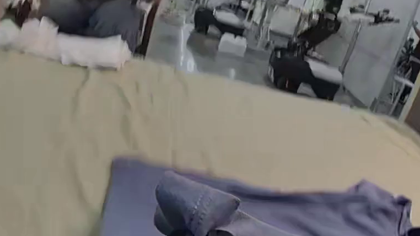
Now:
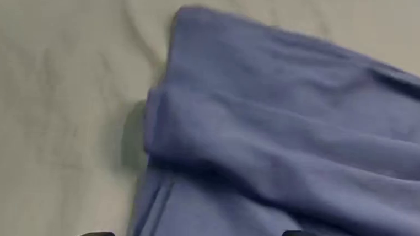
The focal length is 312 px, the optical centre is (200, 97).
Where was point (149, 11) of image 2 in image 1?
[89, 176]
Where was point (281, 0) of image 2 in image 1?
[181, 157]
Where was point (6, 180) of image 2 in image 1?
out of view
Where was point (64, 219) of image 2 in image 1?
out of view
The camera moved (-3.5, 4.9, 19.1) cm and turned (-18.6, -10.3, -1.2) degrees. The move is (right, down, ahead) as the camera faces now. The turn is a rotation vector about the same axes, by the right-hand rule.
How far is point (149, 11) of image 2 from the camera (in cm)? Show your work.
In image 1: (89, 176)
Lens distortion: too large to triangulate
Estimated depth ≈ 29.6 cm
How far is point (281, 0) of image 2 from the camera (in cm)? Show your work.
In image 1: (181, 157)
Lens distortion: too large to triangulate
Estimated depth ≈ 38.4 cm
